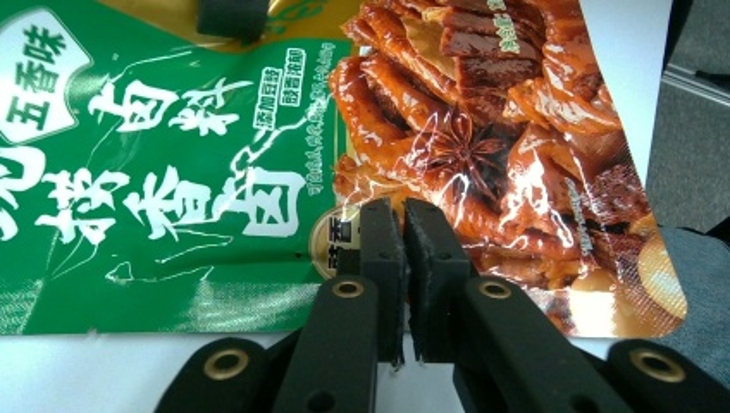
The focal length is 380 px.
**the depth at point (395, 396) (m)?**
Around 0.101 m.

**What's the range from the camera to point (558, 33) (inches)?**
Around 5.9 in.

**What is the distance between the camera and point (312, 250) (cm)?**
Around 11.0 cm.

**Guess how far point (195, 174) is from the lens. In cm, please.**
Around 11.5 cm.

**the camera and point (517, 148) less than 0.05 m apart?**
No.

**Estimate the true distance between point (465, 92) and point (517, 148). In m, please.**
Around 0.027 m.

